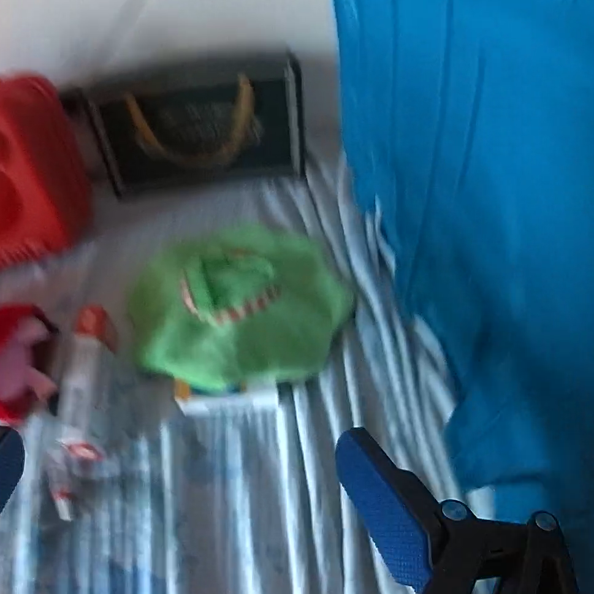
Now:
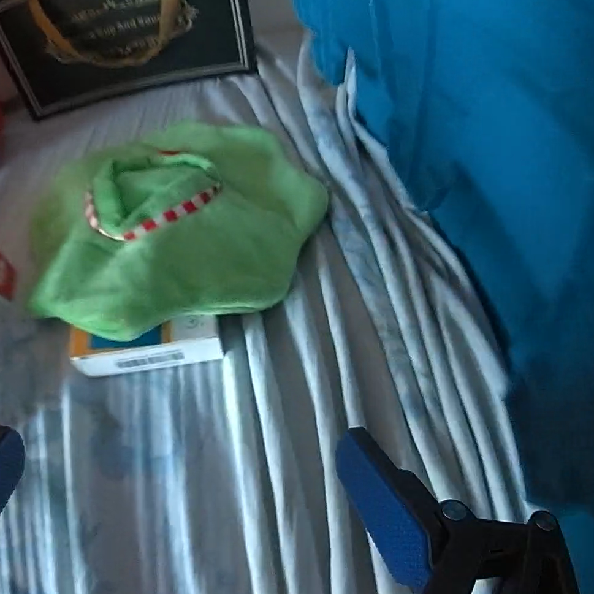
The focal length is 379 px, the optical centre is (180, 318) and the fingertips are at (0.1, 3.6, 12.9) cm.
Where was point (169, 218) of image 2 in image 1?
[247, 310]
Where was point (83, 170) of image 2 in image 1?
[174, 258]
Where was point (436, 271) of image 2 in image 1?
[422, 357]
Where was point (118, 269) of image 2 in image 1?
[212, 343]
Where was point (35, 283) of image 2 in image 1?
[144, 344]
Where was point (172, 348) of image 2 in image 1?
[244, 398]
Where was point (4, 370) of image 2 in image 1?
[112, 406]
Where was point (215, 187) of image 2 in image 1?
[276, 286]
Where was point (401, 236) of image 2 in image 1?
[401, 328]
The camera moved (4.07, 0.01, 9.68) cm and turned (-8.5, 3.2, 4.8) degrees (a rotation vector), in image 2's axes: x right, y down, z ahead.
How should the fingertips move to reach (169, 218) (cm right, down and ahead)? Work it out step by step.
In image 1: (247, 310)
Lens distortion: small
Without the rotation = (247, 310) rotated by (8.5, -3.2, -4.8) degrees = (223, 249)
Disparity in x = 223 - 169 = 54 px
Pixels from centre = 223 - 180 = 43 px
Depth = (focal length * move right - pixels from centre * move ahead) / disparity = (379 * 4.07 - 43 * 9.68) / 54 = (1542.53 - 416.24) / 54 = 1126.29 / 54 = 20.9 cm
Right of the camera = (x - centre x) * depth / focal length = (169 - 180) * 20.9 / 379 = -0.6 cm
Down from the camera = (y - centre y) * depth / focal length = (218 - 318) * 20.9 / 379 = -5.5 cm
From the fingertips = (right, down, depth) - fingertips = (-0.6, -5.5, 20.9) - (0.1, 3.6, 12.9) = (-0.7, -9.1, 8.0) cm
Between the fingers? no
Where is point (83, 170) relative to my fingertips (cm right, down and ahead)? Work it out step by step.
In image 1: (174, 258)
Lens distortion: too large to triangulate
Depth by eye ≈ 27.2 cm
Right of the camera ≈ -7.5 cm
Down from the camera ≈ -11.5 cm
From the fingertips = (right, down, depth) - fingertips = (-7.5, -11.5, 27.2) - (0.1, 3.6, 12.9) = (-7.6, -15.1, 14.3) cm
Between the fingers? no
